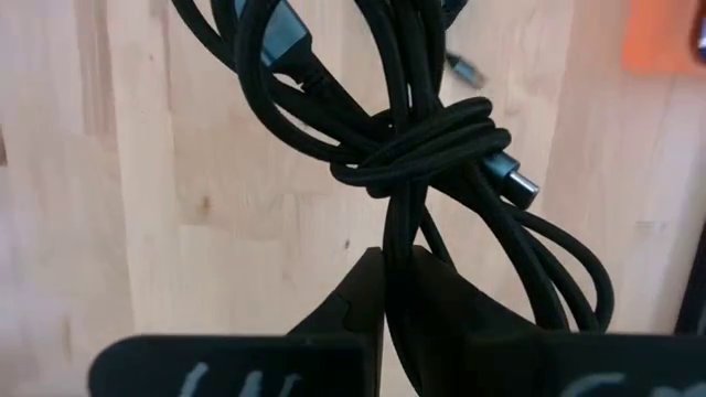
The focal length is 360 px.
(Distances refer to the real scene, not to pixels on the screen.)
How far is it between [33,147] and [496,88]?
391mm

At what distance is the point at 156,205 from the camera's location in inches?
12.21

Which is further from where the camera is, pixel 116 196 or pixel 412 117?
pixel 116 196

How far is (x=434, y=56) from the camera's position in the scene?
0.302ft

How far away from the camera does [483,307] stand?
0.067 meters

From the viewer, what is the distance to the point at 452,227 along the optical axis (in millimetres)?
324

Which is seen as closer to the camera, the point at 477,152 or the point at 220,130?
the point at 477,152

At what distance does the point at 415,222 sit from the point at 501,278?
0.281 m

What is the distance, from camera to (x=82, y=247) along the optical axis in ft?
1.037

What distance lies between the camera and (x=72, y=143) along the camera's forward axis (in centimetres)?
29.6

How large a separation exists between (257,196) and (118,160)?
0.394ft

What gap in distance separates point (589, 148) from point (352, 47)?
224 mm

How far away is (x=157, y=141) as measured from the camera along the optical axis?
29.8 centimetres

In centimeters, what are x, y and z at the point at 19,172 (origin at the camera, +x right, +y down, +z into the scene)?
(-28.4, -2.3, 30.0)

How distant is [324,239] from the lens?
0.322m

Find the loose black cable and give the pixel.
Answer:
(419, 143)

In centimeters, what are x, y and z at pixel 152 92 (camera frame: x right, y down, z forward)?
(-16.5, -8.8, 28.9)

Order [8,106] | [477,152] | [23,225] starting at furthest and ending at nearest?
[23,225], [8,106], [477,152]
